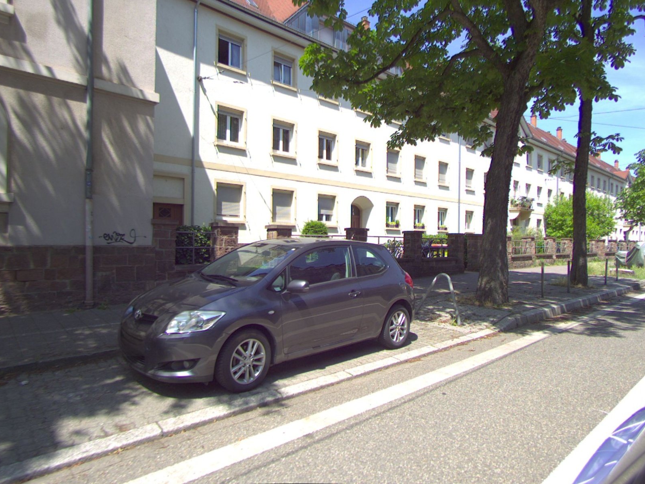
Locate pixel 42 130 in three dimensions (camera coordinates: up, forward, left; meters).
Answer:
(1.88, 6.71, 4.90)

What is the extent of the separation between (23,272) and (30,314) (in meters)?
0.73

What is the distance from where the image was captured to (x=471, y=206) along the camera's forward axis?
2956 centimetres

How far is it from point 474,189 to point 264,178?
732 inches

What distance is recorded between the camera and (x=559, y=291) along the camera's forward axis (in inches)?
458

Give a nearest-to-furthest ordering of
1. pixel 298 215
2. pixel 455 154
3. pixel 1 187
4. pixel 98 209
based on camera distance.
pixel 1 187 → pixel 98 209 → pixel 298 215 → pixel 455 154

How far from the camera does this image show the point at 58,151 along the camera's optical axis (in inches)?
270

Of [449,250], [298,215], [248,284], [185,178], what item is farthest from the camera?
[298,215]

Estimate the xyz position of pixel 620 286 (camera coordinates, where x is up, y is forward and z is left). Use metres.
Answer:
(-1.38, 13.37, -9.50)

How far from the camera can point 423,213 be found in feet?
84.4

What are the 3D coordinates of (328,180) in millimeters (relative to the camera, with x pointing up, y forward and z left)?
(2933, 19757, -281)

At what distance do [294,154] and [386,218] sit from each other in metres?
7.19

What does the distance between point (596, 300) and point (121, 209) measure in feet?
39.8

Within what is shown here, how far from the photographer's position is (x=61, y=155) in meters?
6.91

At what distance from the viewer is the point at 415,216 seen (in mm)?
25384

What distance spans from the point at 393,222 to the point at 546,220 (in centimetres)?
2379

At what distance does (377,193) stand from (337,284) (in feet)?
58.7

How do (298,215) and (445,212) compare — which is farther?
(445,212)

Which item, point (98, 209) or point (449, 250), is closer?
point (98, 209)

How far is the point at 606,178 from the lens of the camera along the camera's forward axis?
53563 millimetres

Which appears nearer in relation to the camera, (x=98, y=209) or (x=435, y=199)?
(x=98, y=209)

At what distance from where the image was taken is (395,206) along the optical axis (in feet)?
78.1

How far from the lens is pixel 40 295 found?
6668mm
